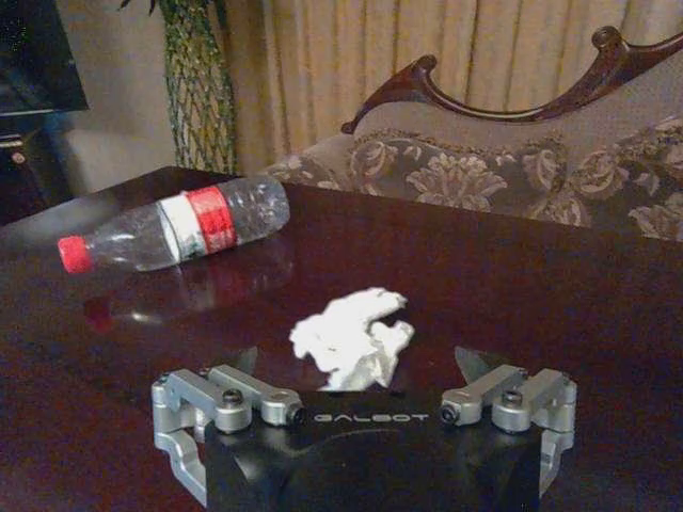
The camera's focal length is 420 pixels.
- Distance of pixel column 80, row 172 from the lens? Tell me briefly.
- Roughly 2.30 metres from the viewpoint.
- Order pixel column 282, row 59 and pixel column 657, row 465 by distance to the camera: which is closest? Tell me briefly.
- Pixel column 657, row 465 is the nearer one.
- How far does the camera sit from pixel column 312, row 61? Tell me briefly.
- Close to 2.26 metres.
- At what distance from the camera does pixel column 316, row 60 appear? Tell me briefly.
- Approximately 2.25 metres.
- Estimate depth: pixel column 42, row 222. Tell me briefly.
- 0.51 metres or so.
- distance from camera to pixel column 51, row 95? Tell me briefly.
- Depth: 1.88 metres.
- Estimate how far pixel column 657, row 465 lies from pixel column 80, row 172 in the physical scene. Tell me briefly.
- They're about 2.69 metres apart.
